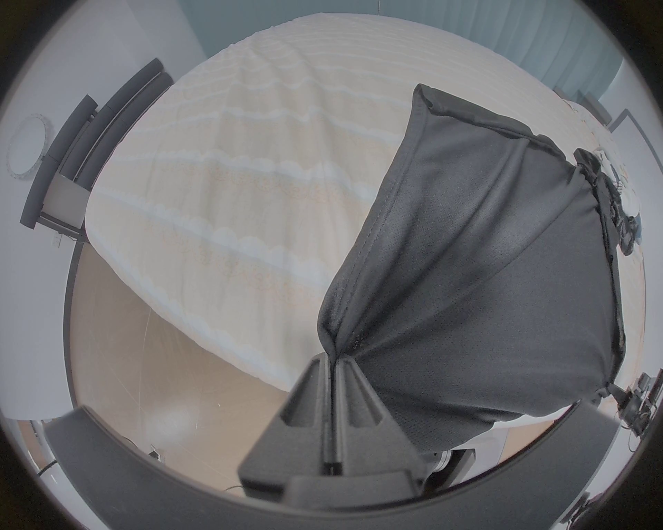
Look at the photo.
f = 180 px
Pixel [192, 170] is at a depth of 15 centimeters.
Pixel [200, 234] is at a depth of 13 centimeters.
Pixel [406, 276] is at a depth of 11 centimeters.
Pixel [367, 319] is at a depth of 10 centimeters.
Pixel [462, 274] is at a depth of 11 centimeters.
Pixel [365, 176] is at a depth of 13 centimeters.
